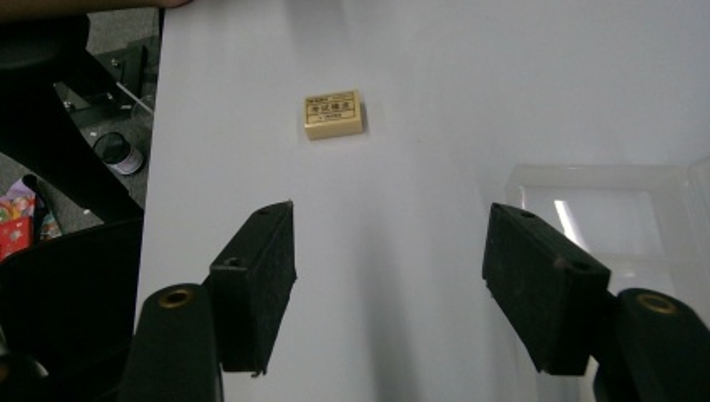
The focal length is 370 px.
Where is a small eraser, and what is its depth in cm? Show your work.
Pixel: (332, 109)
Edge pixels: (305, 119), (360, 111)
Apparent size = sqrt((360 - 305)**2 + (119 - 111)**2) = 56 px
Actual size ~ 3.1 cm
Distance from the camera = focal length * actual size / apparent size = 370 * 3.1 / 56 = 20.5 cm
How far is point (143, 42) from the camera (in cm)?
132.1
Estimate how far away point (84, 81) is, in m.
1.132
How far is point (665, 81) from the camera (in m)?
0.201
